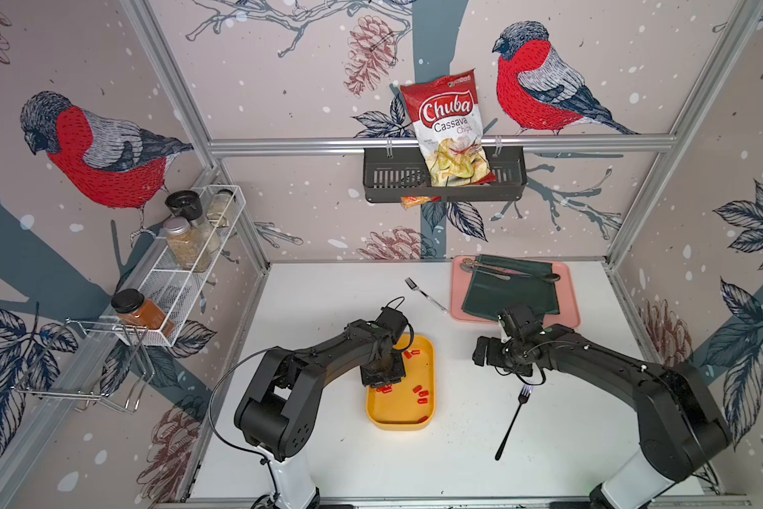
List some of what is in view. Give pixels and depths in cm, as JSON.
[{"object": "chrome wire rack", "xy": [87, 364], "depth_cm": 58.3}, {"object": "black lid spice jar", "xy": [186, 203], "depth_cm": 74.8}, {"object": "dark spoon on cloth", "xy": [471, 264], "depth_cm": 120.9}, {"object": "white wire spice rack", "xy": [152, 315], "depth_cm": 63.8}, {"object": "dark green cloth", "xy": [487, 294], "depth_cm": 114.9}, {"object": "clear spice jar", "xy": [221, 203], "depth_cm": 87.7}]
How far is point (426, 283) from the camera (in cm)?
117.8
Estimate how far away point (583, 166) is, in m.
1.057
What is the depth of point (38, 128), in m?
0.563
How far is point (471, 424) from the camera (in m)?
0.882
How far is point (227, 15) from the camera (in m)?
0.760
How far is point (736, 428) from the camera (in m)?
0.801
